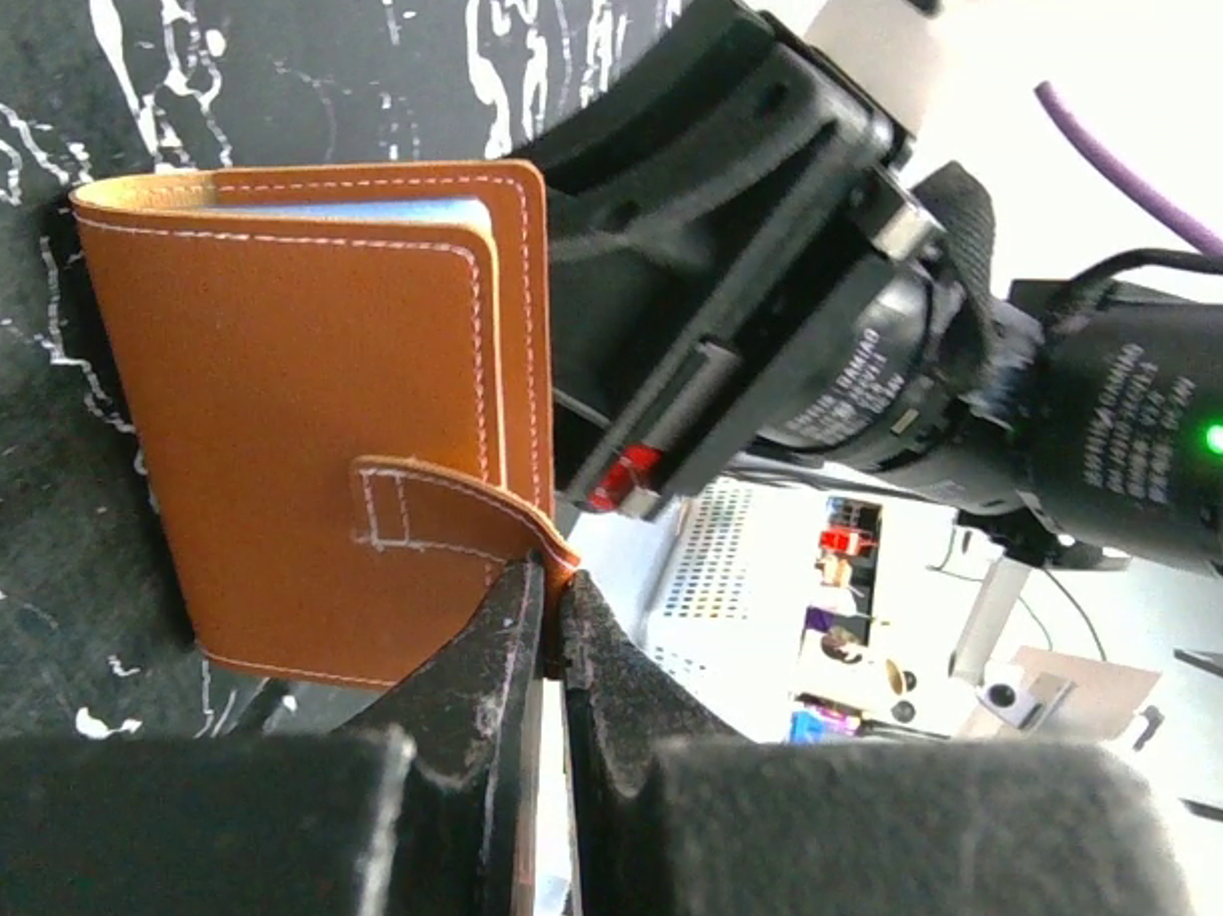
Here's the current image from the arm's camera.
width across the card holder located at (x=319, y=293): 76 mm
